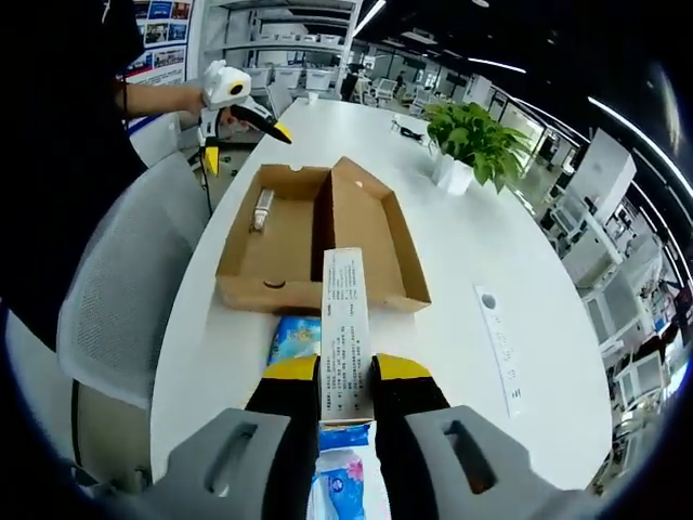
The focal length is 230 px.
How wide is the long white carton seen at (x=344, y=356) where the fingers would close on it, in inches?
1in

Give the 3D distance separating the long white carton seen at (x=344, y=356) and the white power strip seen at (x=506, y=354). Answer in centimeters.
41cm

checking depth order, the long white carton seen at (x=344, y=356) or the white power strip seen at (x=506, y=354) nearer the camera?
the long white carton

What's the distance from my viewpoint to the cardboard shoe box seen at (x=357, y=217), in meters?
0.42m

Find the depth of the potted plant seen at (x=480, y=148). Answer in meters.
0.54m

